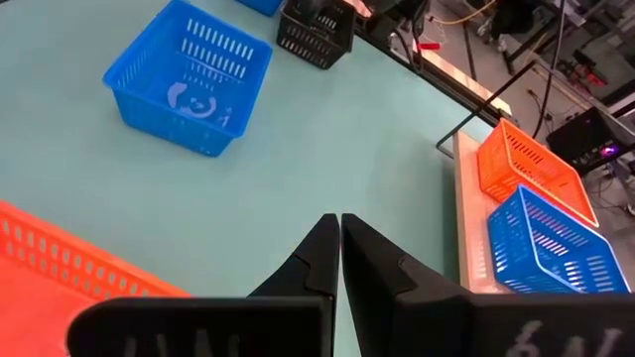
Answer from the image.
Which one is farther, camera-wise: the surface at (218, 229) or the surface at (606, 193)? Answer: The more distant is the surface at (606, 193).
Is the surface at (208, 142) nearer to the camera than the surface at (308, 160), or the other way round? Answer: Looks like the surface at (208, 142).
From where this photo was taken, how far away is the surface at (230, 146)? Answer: Around 33.0 centimetres.
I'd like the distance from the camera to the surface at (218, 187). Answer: Estimated at 29.9 centimetres.
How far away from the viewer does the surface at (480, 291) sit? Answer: It's 32.3 centimetres away.
